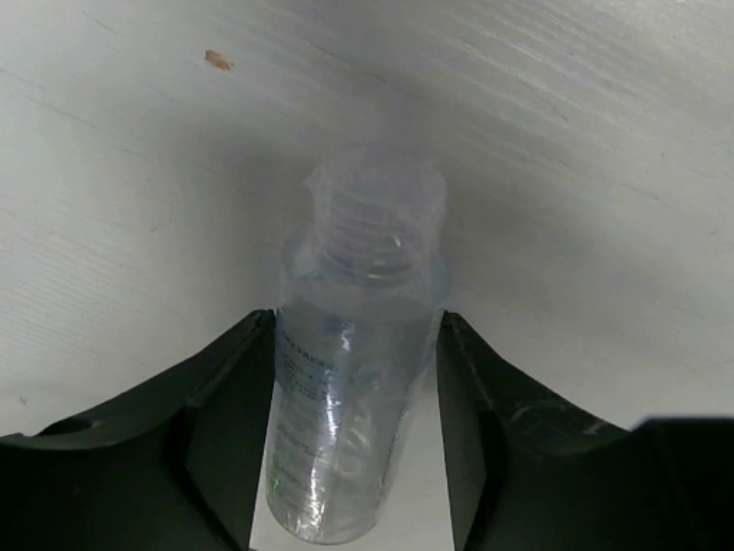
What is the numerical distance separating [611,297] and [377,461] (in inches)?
3.04

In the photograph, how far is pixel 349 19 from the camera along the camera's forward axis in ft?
0.39

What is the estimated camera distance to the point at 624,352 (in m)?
0.16

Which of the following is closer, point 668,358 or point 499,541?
point 499,541

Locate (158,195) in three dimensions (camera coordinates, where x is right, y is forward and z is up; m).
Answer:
(-0.057, 0.154, 0.022)

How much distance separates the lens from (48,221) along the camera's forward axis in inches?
6.46

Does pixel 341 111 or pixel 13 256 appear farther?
pixel 13 256

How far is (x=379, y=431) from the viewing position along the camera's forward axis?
0.14 m

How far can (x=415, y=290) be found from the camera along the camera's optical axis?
0.421ft

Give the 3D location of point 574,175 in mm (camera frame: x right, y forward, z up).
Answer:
(50, 134, 24)

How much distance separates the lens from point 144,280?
0.17m

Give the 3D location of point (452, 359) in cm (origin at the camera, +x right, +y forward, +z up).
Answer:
(1.8, 11.8, -1.7)

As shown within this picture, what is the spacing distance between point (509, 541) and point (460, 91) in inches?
3.66

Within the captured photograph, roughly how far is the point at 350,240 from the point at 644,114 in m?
0.07

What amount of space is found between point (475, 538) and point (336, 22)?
105mm

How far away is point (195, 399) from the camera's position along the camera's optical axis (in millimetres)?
87

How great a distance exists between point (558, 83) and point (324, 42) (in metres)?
0.05

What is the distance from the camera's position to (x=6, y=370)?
0.21 m

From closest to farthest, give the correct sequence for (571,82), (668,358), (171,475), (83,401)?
(171,475)
(571,82)
(668,358)
(83,401)

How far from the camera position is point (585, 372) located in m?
0.17

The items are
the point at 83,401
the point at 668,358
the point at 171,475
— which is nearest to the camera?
the point at 171,475

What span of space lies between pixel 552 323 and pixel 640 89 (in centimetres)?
6.8

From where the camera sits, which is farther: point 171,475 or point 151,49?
point 151,49
